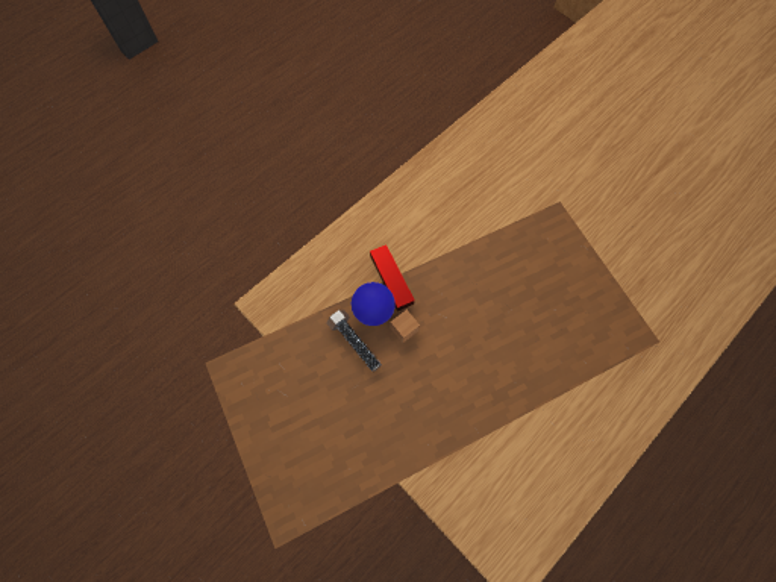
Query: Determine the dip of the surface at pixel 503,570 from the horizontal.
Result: 0 degrees
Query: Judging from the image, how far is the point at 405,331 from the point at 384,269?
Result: 11.6 centimetres
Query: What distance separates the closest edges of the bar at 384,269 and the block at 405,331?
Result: 1.2 centimetres
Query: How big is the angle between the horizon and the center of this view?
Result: 69 degrees
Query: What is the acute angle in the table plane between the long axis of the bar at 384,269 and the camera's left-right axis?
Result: 65 degrees
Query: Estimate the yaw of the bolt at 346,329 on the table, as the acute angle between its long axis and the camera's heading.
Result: 42 degrees
